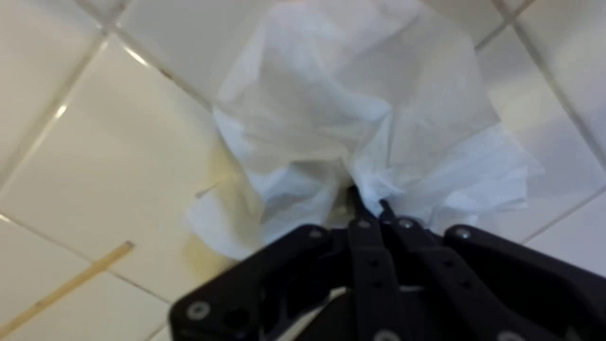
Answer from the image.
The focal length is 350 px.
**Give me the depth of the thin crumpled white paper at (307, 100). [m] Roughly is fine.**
0.14 m

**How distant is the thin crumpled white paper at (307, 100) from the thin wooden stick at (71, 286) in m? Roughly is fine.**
0.17 m

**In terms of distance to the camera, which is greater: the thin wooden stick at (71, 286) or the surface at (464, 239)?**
The thin wooden stick at (71, 286)

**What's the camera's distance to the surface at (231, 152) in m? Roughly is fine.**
0.15 m

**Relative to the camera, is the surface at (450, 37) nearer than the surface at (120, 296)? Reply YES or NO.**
YES

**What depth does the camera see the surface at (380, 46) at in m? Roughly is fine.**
0.13 m

